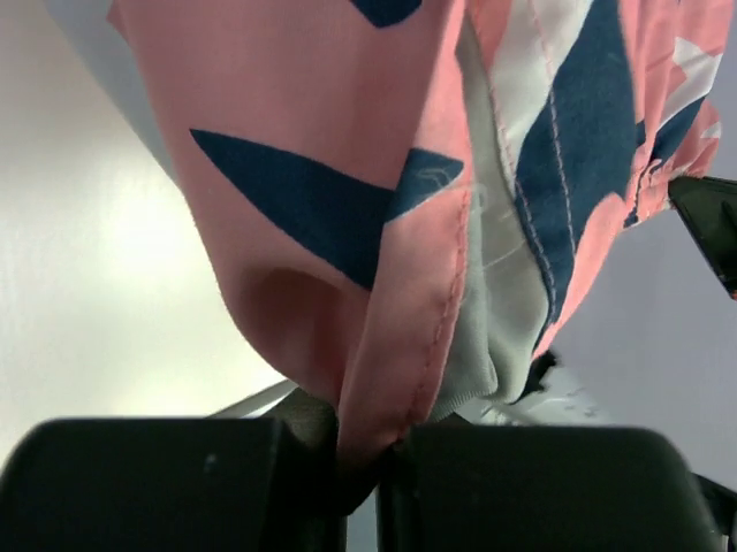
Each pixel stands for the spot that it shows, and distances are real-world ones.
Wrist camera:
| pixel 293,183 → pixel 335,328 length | 2.9 cm. |
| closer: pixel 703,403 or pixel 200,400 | Pixel 200,400. |
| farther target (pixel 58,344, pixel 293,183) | Pixel 58,344. |
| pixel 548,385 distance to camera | 55.4 cm. |
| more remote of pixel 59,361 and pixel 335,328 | Pixel 59,361. |
